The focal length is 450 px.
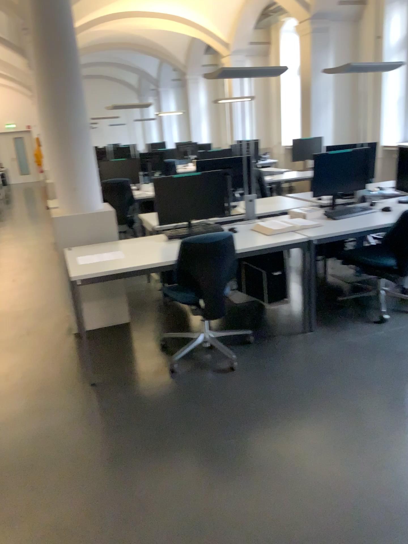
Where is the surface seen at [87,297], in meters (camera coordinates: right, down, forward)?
(-0.95, 0.26, 3.72)

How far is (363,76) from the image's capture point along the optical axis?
4070 mm

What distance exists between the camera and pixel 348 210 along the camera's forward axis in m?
3.79

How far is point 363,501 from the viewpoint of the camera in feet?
6.04

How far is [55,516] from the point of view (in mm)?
1892

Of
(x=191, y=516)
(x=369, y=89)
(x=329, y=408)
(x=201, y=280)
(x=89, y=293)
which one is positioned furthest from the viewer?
(x=369, y=89)

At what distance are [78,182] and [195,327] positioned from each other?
58.1 inches

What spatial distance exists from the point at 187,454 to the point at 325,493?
65 centimetres

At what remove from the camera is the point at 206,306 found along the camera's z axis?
9.69ft

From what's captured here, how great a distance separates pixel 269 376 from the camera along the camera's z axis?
9.23 ft

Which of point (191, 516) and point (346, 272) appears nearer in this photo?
point (191, 516)

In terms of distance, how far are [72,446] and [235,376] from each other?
1.05 meters

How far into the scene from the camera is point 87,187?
3.57m

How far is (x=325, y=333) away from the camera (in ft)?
10.9

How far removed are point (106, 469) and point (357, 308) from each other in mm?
2411

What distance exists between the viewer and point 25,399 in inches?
109

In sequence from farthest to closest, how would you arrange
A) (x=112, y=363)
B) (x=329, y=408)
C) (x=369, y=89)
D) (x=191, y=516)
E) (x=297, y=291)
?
(x=369, y=89), (x=297, y=291), (x=112, y=363), (x=329, y=408), (x=191, y=516)

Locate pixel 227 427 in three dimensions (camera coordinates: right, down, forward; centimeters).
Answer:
(13, 84, 236)

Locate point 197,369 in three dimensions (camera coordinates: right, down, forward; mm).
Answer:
(-35, 673, 2949)

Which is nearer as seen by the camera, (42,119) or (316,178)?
(42,119)

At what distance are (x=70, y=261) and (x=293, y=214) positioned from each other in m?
1.88

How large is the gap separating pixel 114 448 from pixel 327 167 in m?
2.82

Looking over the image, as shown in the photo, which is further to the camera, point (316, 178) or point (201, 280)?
point (316, 178)
